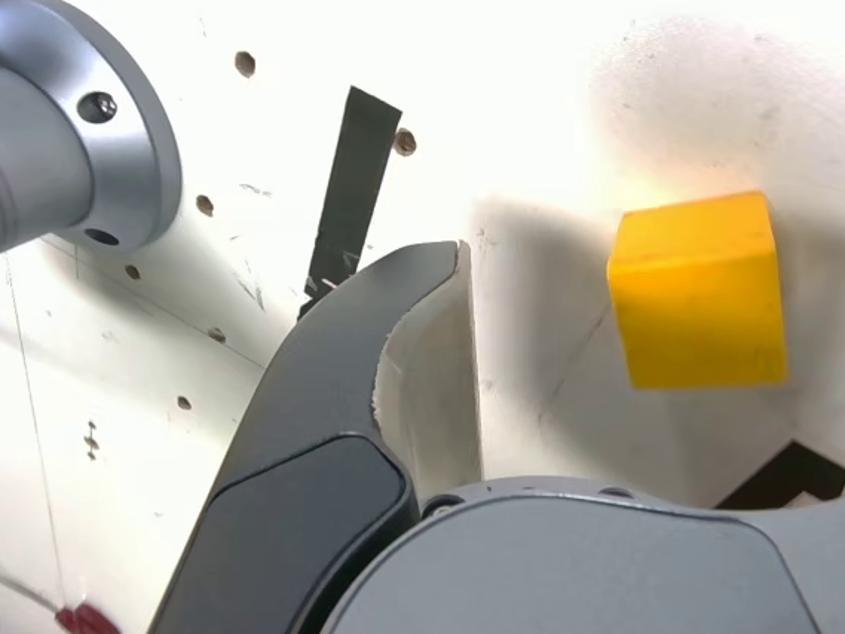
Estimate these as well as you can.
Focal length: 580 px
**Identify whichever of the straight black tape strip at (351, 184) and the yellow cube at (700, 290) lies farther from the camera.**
the straight black tape strip

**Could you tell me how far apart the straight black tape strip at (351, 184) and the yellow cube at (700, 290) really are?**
Roughly 128 millimeters.

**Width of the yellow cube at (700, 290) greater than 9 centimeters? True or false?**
false

